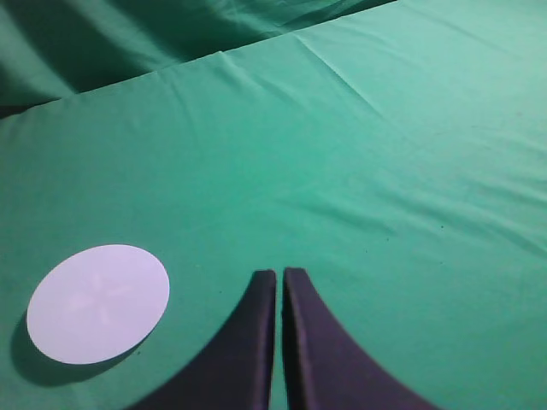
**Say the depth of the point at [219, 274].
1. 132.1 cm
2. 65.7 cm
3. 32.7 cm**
3.

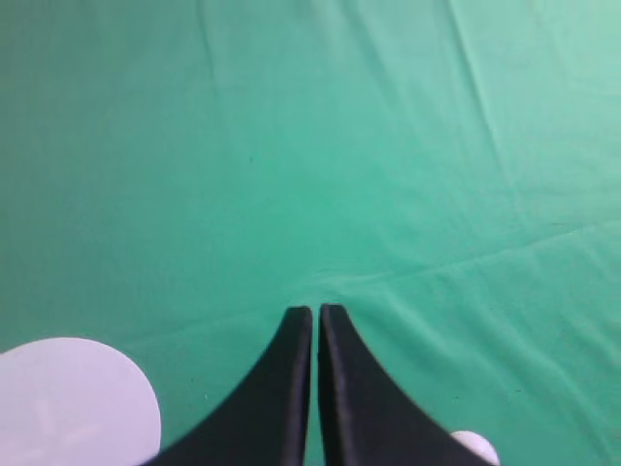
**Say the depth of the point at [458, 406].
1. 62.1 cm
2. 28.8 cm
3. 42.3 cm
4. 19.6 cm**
2.

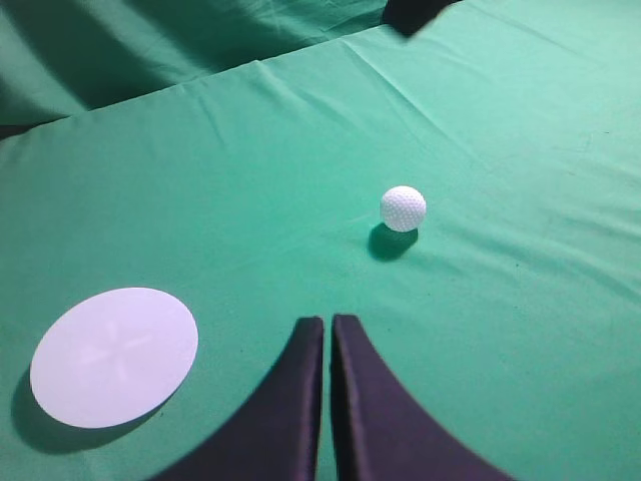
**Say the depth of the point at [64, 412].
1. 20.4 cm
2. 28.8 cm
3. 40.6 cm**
2.

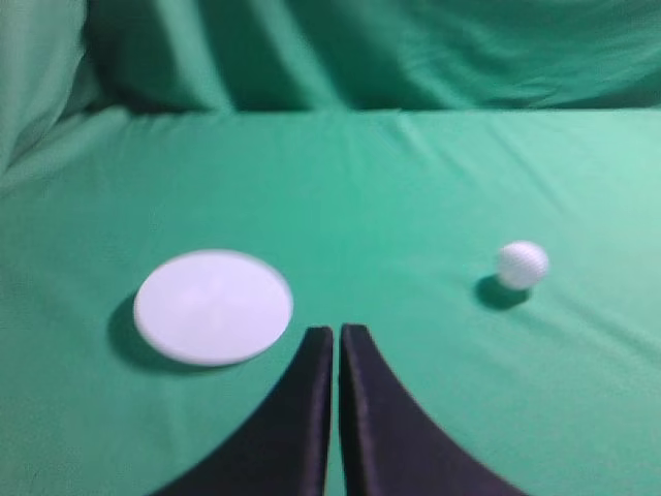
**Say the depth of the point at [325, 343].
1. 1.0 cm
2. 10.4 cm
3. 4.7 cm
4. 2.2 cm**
2.

